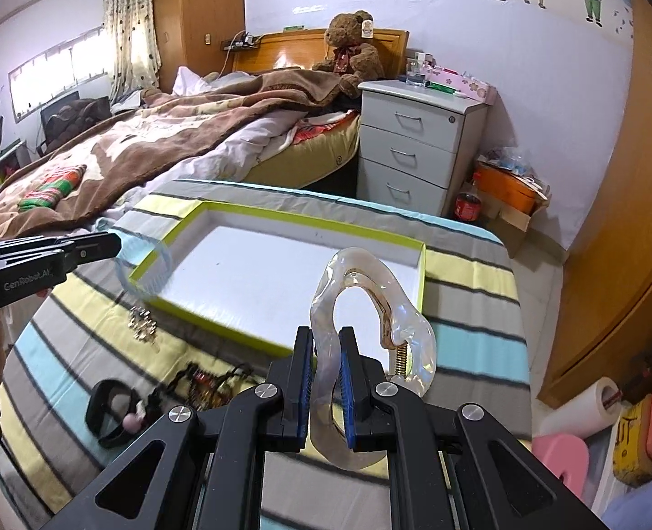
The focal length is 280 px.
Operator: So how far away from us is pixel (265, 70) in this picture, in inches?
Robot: 63.2 in, roughly.
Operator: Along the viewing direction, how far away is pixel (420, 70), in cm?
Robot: Maybe 93.1 cm.
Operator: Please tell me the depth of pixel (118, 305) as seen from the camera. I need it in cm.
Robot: It's about 25.0 cm away.
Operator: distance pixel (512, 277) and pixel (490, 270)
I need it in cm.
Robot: My estimate is 3.4 cm.
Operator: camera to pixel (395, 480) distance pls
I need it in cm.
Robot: Close to 4.8 cm.
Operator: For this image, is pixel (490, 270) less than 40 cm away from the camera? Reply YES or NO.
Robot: YES.
